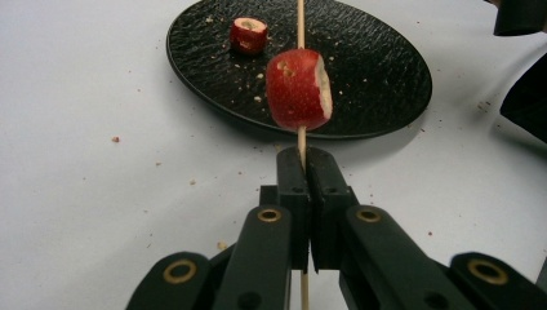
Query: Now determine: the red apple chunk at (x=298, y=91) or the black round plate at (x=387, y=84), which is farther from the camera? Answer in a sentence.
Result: From the camera's viewpoint, the farther of the red apple chunk at (x=298, y=91) and the black round plate at (x=387, y=84) is the black round plate.
